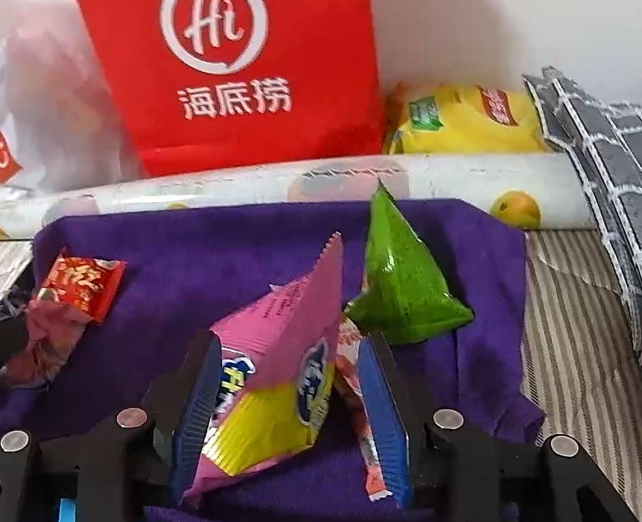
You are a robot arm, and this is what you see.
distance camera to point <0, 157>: 11.9 inches
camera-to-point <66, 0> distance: 12.0 inches
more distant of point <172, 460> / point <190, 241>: point <190, 241>
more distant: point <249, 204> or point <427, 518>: point <249, 204>
